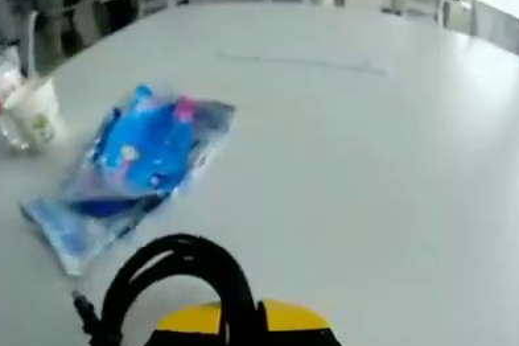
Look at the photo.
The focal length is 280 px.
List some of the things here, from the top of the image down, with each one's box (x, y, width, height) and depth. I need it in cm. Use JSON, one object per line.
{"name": "white paper cup", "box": [4, 78, 59, 73], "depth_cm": 25.6}
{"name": "blue plastic package", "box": [22, 86, 212, 190], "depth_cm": 24.8}

